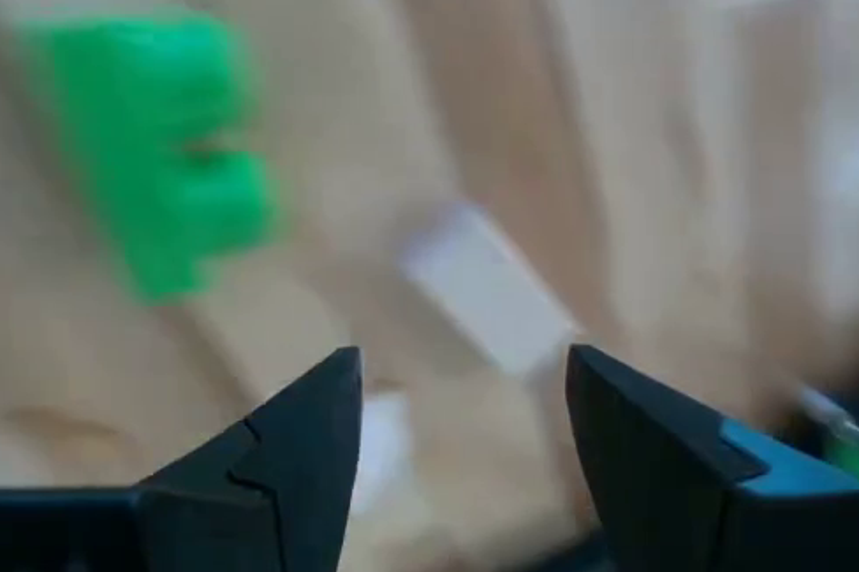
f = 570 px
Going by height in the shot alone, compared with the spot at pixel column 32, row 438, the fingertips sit higher.
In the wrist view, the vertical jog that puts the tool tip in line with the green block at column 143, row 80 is 5.1 centimeters up.
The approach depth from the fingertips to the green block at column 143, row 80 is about 4.3 centimeters.
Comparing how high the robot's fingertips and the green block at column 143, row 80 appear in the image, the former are lower.
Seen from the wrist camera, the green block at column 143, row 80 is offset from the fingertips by 7.4 centimeters to the left.
